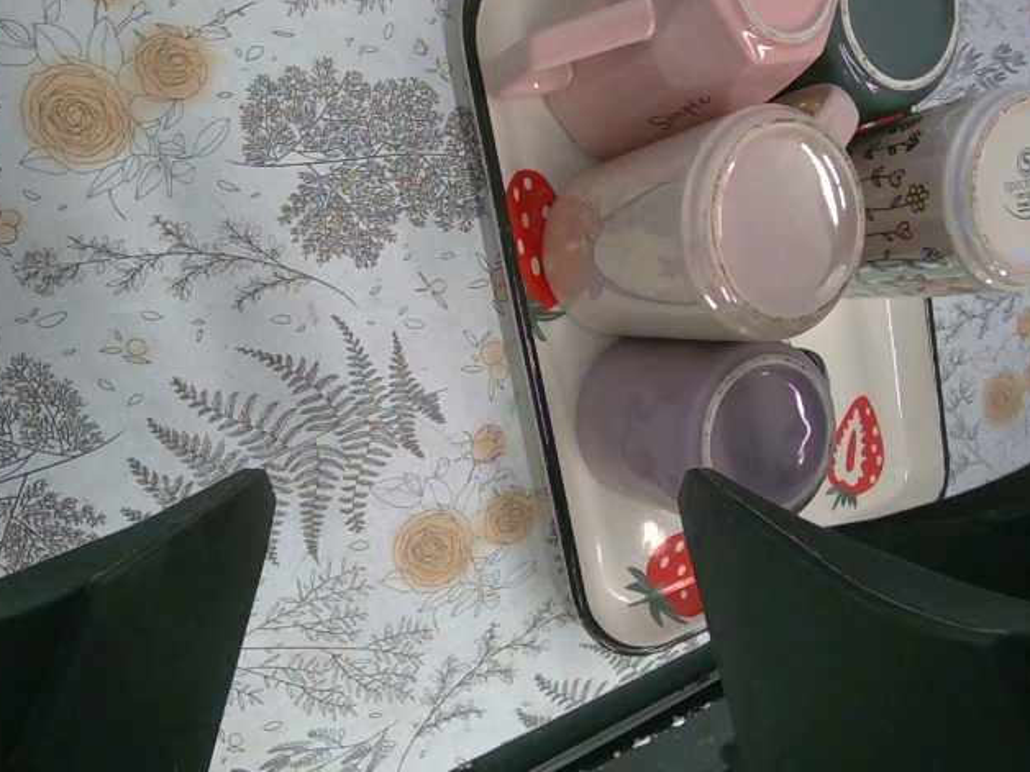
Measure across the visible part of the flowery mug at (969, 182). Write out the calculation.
Physical size ≈ 8.0 cm
Opposite edges: (968, 99), (972, 293)
Apparent size = √((972 − 968)² + (293 − 99)²) = 194 px
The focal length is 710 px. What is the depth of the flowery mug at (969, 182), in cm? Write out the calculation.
Depth = focal length × physical size / apparent size = 710 × 8.0 / 194 = 29.3 cm
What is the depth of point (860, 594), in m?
0.080
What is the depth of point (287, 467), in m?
0.312
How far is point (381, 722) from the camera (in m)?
0.337
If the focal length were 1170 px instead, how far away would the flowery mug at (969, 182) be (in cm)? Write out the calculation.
Depth = focal length × physical size / apparent size = 1170 × 8.0 / 194 = 48.2 cm
